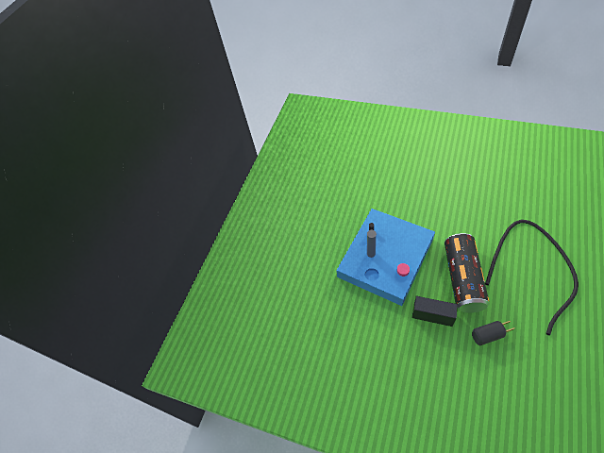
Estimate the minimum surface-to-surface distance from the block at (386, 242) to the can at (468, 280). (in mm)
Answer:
23 mm
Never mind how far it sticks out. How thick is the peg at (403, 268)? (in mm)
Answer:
22 mm
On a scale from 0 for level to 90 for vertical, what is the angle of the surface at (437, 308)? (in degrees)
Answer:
0°
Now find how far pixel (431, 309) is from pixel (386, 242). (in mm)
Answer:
153 mm
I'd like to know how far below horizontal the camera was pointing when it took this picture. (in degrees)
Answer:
56°
